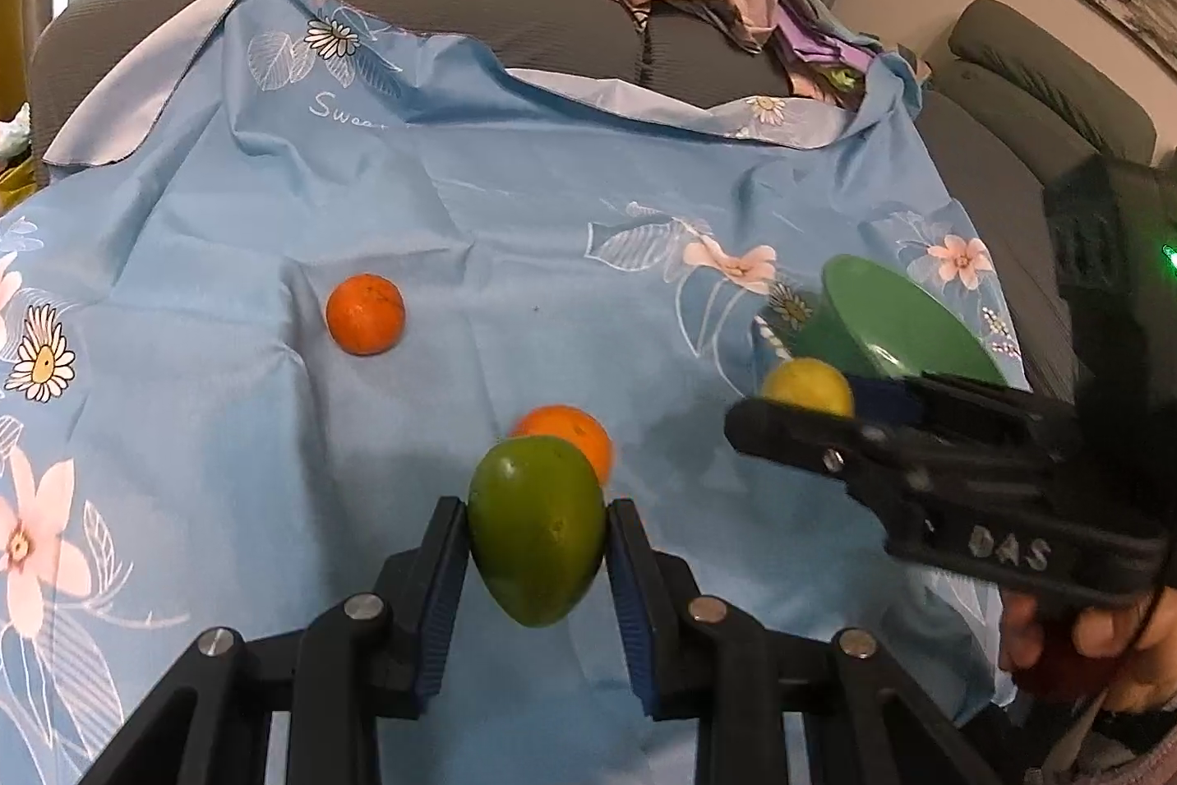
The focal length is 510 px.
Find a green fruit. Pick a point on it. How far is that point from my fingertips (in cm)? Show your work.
Where the fingertips would meet: pixel (542, 517), depth ≈ 13.1 cm
Green fruit: pixel (534, 492), depth ≈ 10.7 cm
Forward = object depth − fingertip depth = 10.7 − 13.1 = -2.4 cm
Right of the fingertips ≈ -0.2 cm
Down from the fingertips ≈ -1.2 cm
Total distance = √(forward² + right² + down²) = √((-2.4)² + (-0.2)² + (-1.2)²) = 2.7 cm
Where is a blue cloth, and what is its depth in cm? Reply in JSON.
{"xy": [137, 447], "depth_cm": 17.9}
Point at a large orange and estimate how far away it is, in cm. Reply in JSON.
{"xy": [366, 310], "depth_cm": 24.0}
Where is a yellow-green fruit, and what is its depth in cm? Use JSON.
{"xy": [804, 380], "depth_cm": 14.4}
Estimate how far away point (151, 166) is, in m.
0.29
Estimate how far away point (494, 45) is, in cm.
47.2
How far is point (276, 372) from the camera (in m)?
0.20
